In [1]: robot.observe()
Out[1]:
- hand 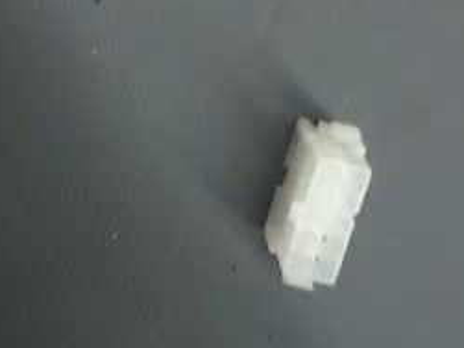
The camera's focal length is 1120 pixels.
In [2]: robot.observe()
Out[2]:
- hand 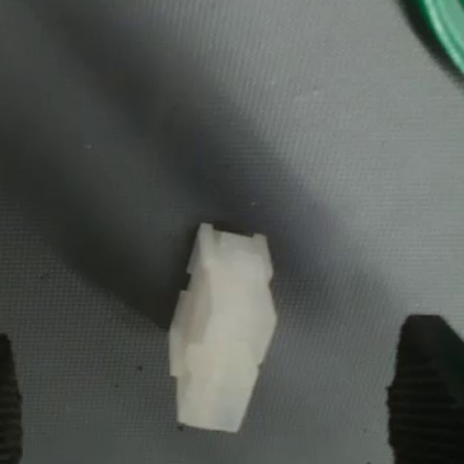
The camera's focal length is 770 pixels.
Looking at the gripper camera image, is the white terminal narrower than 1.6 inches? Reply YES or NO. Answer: YES
